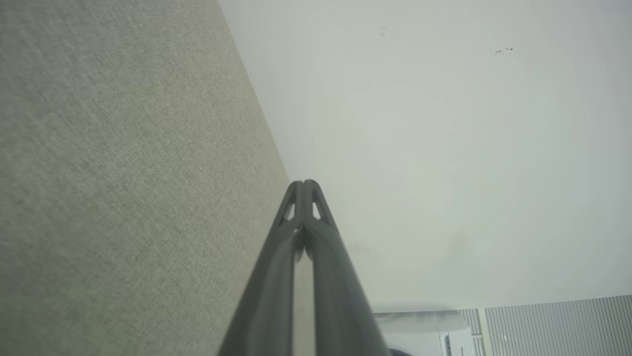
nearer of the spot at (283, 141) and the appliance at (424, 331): the spot at (283, 141)
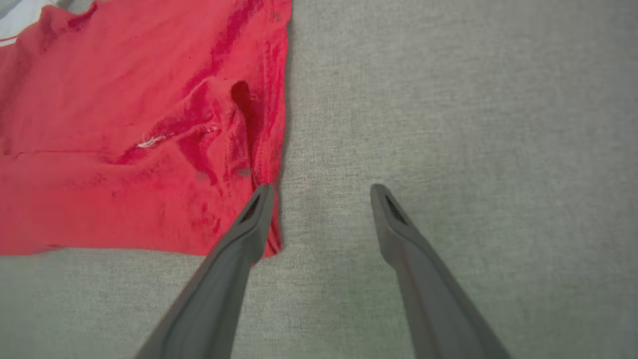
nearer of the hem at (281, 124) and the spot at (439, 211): the spot at (439, 211)
